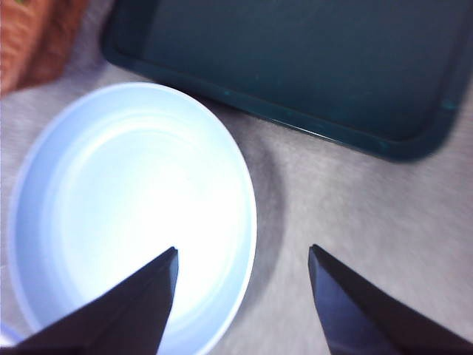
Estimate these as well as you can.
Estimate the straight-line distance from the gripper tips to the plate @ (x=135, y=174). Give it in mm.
160

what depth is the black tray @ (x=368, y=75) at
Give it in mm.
208

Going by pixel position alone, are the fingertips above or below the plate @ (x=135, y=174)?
below

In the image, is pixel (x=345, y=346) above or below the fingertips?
below

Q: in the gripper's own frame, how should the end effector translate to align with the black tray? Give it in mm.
78 to the right and 55 up

